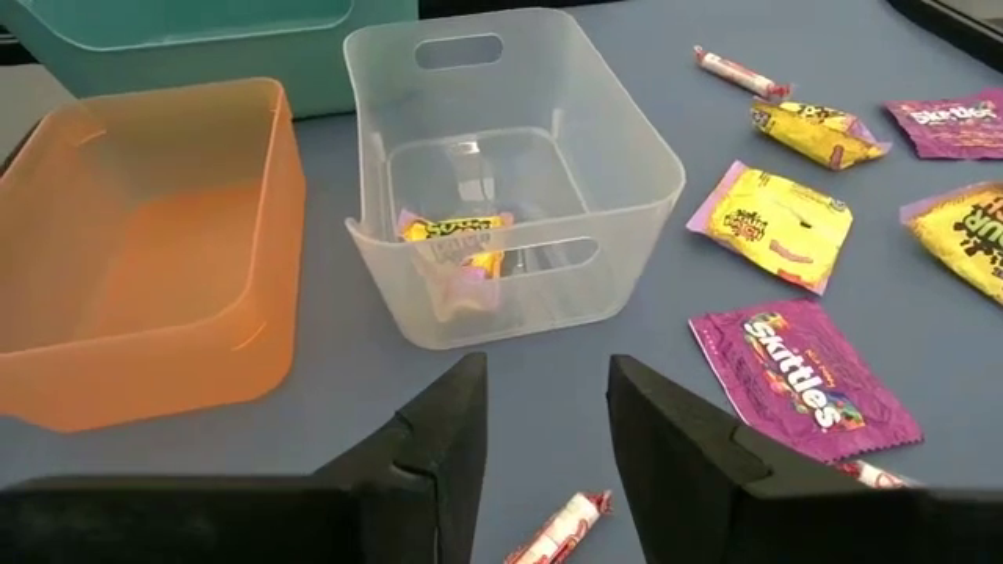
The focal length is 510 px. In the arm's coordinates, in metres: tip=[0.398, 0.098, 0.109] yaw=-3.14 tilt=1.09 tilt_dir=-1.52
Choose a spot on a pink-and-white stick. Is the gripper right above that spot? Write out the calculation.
Pink-and-white stick: at (557, 535)
Spot straight below the gripper: (559, 525)
Gap right in the image ≈ -0.001 m
Gap up in the image ≈ -0.004 m
Image right, in the arm's axes = (cos(yaw), sin(yaw)) = (cos(-3.14), sin(-3.14)) = (-1.000, -0.002)
Image up, in the arm's axes = (-sin(yaw), cos(yaw)) = (0.002, -1.000)
Move = gap right * image right + gap up * image up = -0.001 * (-1.000, -0.002) + (-0.004) * (0.002, -1.000) = (0.001, 0.004) m
Goal = tip + move = (0.398, 0.098) + (0.001, 0.004) = (0.399, 0.102) m
Distance to move = sqrt(0.001^2 + 0.004^2) = 0.004 m
Lined up (within 0.02 m)? 0.004 < 0.02, so yes
